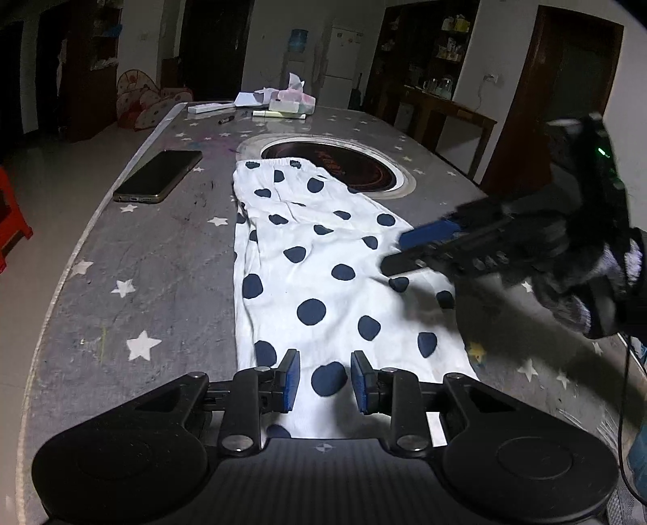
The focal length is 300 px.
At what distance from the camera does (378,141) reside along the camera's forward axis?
2.213 ft

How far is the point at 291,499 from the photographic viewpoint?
42 millimetres

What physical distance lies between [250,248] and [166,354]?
11.6cm

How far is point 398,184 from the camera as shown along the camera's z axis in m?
0.479

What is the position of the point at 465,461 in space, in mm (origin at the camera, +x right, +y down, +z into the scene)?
(28, 36, 48)

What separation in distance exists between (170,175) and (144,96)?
370.4 cm

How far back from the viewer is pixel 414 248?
0.706 feet

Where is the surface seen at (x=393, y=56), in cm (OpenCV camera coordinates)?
(102.3, -345.1, 350.6)

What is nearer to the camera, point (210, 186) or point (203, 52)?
point (210, 186)

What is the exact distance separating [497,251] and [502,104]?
2761mm

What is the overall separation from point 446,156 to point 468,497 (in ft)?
10.876

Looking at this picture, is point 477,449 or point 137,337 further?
point 137,337

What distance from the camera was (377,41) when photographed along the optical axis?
12.010 ft

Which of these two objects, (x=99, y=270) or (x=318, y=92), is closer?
(x=99, y=270)

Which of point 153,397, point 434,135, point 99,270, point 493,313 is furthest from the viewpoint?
point 434,135

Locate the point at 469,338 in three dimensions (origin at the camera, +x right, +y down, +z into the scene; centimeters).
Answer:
(12.9, 4.8, 24.4)

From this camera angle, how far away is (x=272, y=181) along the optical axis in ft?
1.177

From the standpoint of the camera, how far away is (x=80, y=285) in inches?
7.91

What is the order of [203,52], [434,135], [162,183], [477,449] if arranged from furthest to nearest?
1. [203,52]
2. [434,135]
3. [162,183]
4. [477,449]

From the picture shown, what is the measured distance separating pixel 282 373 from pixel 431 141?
3.412 metres

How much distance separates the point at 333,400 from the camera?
16.5cm

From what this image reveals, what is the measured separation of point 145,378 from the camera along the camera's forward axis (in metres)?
0.162

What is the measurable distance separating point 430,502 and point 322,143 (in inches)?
25.03
